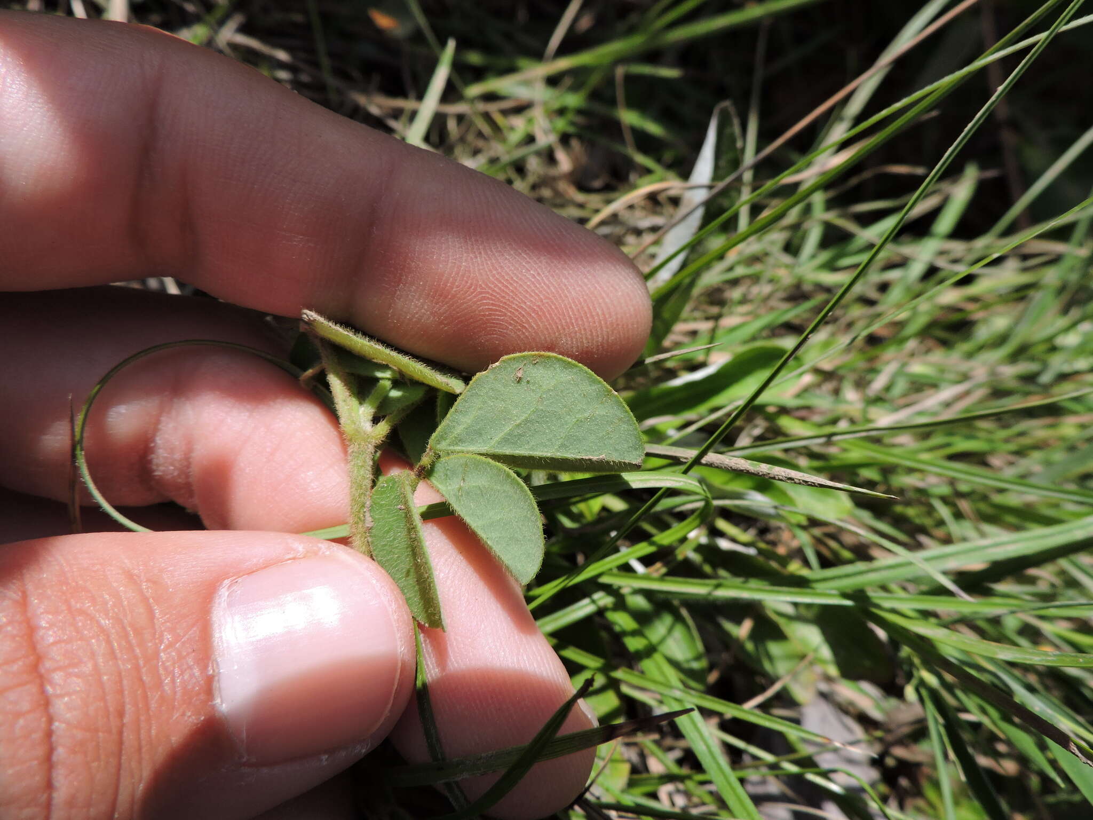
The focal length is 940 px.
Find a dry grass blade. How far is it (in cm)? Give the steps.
Location: (759, 470)
Endpoints: (645, 446), (896, 498)
Apparent size = √((896 − 645)² + (498 − 446)²) = 256 px
Real size ≈ 2.0 cm
Distance from the camera = focal length × real size / apparent size = 940 × 2.0 / 256 = 7.3 cm
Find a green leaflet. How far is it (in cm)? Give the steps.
Location: (541, 419)
Endpoints: (451, 408), (638, 430)
Apparent size = √((638 − 451)² + (430 − 408)²) = 188 px
Real size ≈ 1.4 cm
Distance from the camera = focal length × real size / apparent size = 940 × 1.4 / 188 = 7.0 cm
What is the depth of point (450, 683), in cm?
7.6
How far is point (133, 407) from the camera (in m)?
0.087
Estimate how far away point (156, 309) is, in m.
0.090
